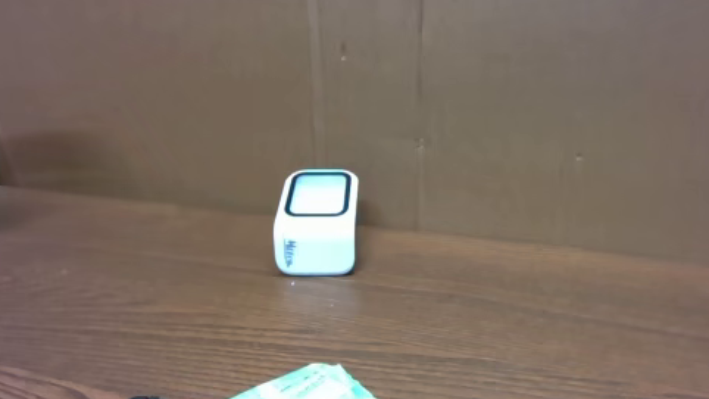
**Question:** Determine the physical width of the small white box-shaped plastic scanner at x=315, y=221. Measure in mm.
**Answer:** The real width of the small white box-shaped plastic scanner at x=315, y=221 is roughly 87 mm.

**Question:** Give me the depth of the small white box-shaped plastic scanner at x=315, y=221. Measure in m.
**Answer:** Relative to the camera, the small white box-shaped plastic scanner at x=315, y=221 sits at a depth of 0.522 m.

